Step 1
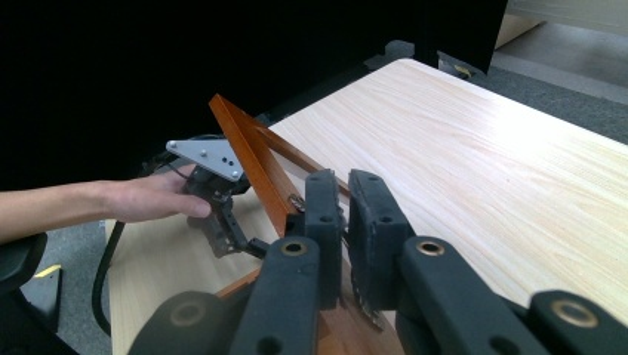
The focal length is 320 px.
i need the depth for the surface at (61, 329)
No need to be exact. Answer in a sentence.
It's 1161 mm away.
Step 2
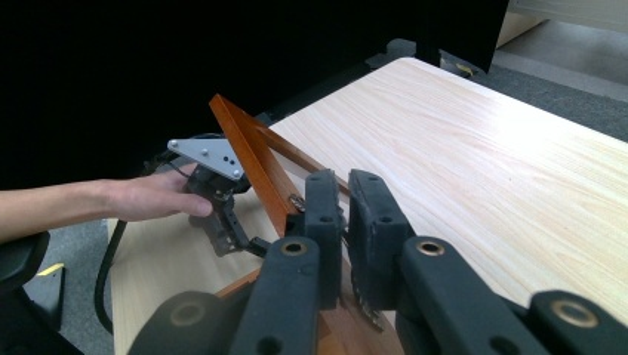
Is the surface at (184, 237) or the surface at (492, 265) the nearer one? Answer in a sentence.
It looks like the surface at (492, 265) is nearer.
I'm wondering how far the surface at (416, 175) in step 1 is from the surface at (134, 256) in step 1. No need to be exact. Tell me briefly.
Somewhere around 389 mm.
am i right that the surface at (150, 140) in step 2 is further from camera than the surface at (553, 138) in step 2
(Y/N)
Y
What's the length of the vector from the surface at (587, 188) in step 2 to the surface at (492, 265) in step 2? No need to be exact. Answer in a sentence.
I'd say 145 mm.
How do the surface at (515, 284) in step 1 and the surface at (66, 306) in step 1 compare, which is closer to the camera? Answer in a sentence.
I'd say the surface at (515, 284) in step 1.
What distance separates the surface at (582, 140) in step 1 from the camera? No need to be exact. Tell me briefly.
About 390 mm.
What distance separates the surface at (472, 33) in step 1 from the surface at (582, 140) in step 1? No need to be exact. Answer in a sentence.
It's about 1089 mm.
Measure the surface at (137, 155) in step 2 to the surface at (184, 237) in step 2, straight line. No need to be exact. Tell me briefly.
Just about 746 mm.
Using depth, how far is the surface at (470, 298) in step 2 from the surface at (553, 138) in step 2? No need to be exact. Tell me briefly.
Best guess: 445 mm.
